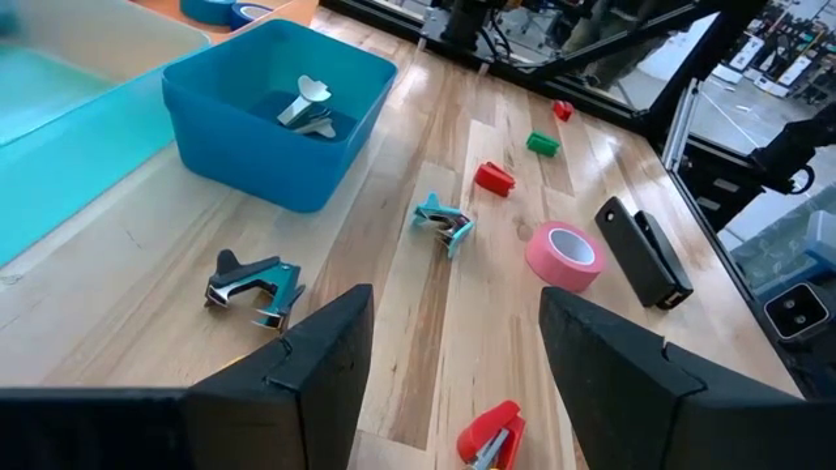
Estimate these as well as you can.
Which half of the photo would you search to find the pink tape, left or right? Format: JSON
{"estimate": "right"}
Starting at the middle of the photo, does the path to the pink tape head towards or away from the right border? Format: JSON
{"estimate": "towards"}
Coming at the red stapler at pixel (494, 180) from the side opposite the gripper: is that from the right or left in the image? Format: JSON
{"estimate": "right"}
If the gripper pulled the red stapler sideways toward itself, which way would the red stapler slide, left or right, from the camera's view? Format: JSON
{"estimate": "left"}
